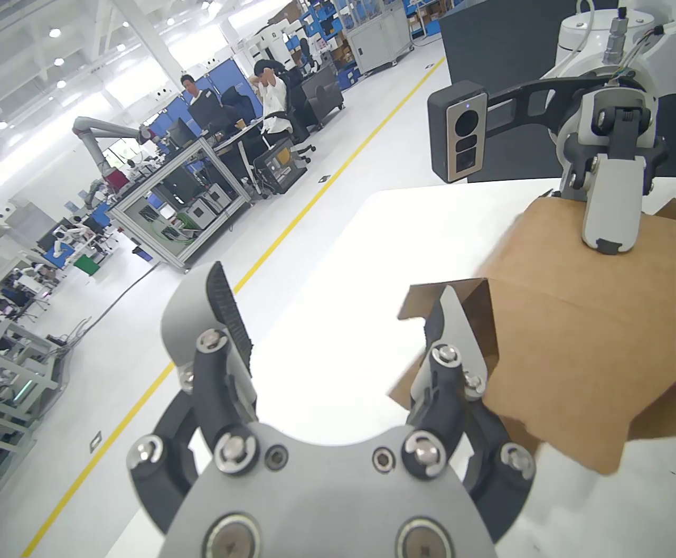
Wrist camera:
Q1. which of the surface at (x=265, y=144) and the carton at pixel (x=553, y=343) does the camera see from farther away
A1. surface at (x=265, y=144)

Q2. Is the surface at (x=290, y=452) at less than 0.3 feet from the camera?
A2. yes

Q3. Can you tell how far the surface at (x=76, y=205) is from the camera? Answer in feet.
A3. 18.2

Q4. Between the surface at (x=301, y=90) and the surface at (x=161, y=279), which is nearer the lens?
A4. surface at (x=161, y=279)

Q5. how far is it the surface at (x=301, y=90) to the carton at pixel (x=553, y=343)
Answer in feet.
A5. 14.8

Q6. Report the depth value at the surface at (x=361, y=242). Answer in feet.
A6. 1.8

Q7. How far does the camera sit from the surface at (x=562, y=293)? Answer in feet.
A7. 0.3

